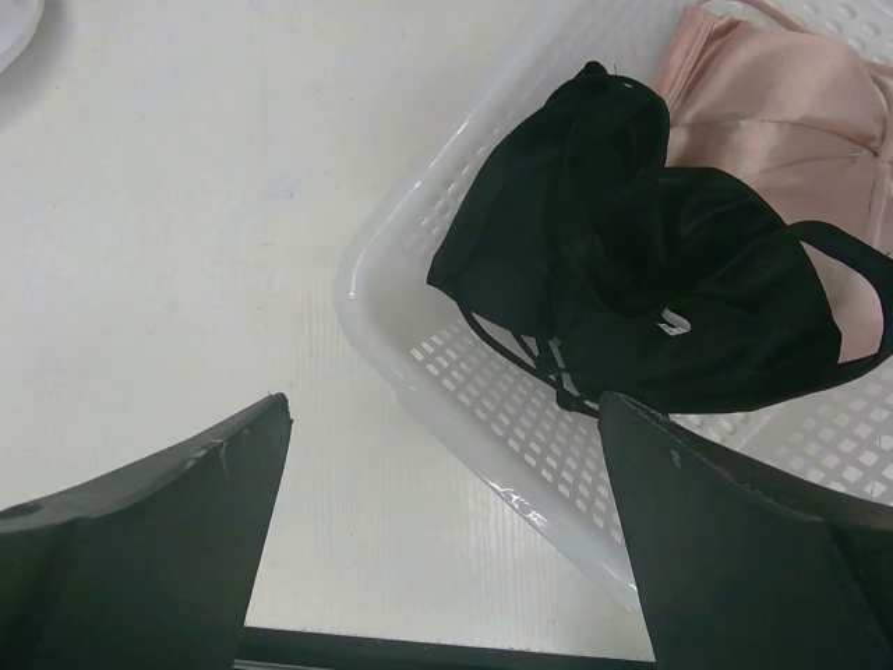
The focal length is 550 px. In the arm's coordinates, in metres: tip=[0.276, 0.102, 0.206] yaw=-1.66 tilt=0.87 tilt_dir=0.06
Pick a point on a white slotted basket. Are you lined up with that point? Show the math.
White slotted basket: at (461, 391)
Spot straight below the gripper: (496, 368)
Error right in the image: about -0.012 m
Error up in the image: about -0.008 m
Image right, in the arm's axes = (cos(yaw), sin(yaw)) = (cos(-1.66), sin(-1.66)) = (-0.089, -0.996)
Image up, in the arm's axes = (-sin(yaw), cos(yaw)) = (0.996, -0.089)
Move = error right * image right + error up * image up = -0.012 * (-0.089, -0.996) + (-0.008) * (0.996, -0.089) = (-0.007, 0.013) m
Goal = tip + move = (0.276, 0.102) + (-0.007, 0.013) = (0.269, 0.115) m
Length of the move = sqrt((-0.007)^2 + 0.013^2) = 0.015 m
Lined up (within 0.02 m)? 0.015 < 0.02, so yes
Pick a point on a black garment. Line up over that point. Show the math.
Black garment: at (628, 279)
Spot straight below the gripper: (496, 368)
Error right in the image: about 0.066 m
Error up in the image: about 0.045 m
Image right, in the arm's axes = (cos(yaw), sin(yaw)) = (cos(-1.66), sin(-1.66)) = (-0.089, -0.996)
Image up, in the arm's axes = (-sin(yaw), cos(yaw)) = (0.996, -0.089)
Move = error right * image right + error up * image up = 0.066 * (-0.089, -0.996) + 0.045 * (0.996, -0.089) = (0.039, -0.070) m
Goal = tip + move = (0.276, 0.102) + (0.039, -0.070) = (0.315, 0.032) m
Length of the move = sqrt(0.039^2 + (-0.070)^2) = 0.080 m
Already lined up (within 0.02 m)? 0.080 >= 0.02, so no
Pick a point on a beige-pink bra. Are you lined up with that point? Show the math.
Beige-pink bra: at (782, 112)
Spot straight below the gripper: (496, 368)
Error right in the image: about 0.139 m
Error up in the image: about 0.124 m
Image right, in the arm's axes = (cos(yaw), sin(yaw)) = (cos(-1.66), sin(-1.66)) = (-0.089, -0.996)
Image up, in the arm's axes = (-sin(yaw), cos(yaw)) = (0.996, -0.089)
Move = error right * image right + error up * image up = 0.139 * (-0.089, -0.996) + 0.124 * (0.996, -0.089) = (0.111, -0.149) m
Goal = tip + move = (0.276, 0.102) + (0.111, -0.149) = (0.387, -0.047) m
Length of the move = sqrt(0.111^2 + (-0.149)^2) = 0.186 m
Lined up (within 0.02 m)? 0.186 >= 0.02, so no
